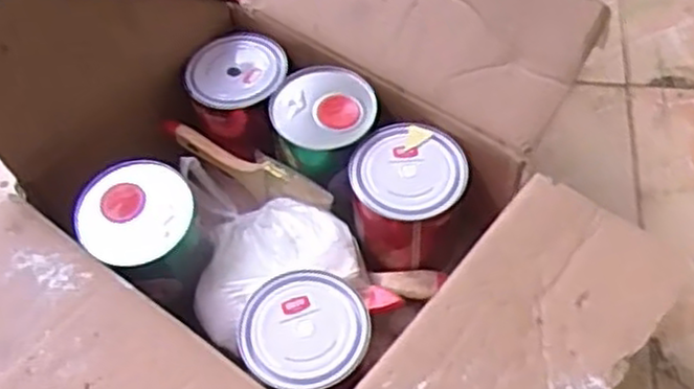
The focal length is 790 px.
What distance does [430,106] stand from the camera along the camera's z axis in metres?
0.73

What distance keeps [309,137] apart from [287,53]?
12.8 centimetres

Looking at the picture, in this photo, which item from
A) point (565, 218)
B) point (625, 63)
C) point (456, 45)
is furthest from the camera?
point (625, 63)

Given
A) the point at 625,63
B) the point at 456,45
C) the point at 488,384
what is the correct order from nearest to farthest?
the point at 488,384 → the point at 456,45 → the point at 625,63

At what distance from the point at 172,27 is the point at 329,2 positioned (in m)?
0.16

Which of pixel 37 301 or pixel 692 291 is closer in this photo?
pixel 37 301

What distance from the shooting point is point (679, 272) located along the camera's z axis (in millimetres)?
603

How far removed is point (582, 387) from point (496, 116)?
249mm

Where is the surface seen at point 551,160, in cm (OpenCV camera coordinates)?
(24.0, -4.0, 93.2)

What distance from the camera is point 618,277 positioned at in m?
0.61

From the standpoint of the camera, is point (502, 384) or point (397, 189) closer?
point (502, 384)

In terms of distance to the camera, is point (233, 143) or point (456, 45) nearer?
point (456, 45)

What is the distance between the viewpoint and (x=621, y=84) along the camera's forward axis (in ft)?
3.04

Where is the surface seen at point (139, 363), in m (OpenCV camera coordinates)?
(-0.155, 0.127, 0.592)

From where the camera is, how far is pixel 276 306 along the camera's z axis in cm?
64.8

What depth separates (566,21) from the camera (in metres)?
0.68

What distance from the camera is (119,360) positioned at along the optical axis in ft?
1.95

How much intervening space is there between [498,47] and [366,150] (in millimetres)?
149

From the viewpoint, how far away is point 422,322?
59.9 centimetres

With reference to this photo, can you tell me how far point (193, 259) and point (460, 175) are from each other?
25.4 centimetres

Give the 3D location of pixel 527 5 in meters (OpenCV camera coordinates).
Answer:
(0.156, -0.164, 0.687)

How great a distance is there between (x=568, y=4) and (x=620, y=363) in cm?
30.3

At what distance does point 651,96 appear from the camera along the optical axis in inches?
36.07
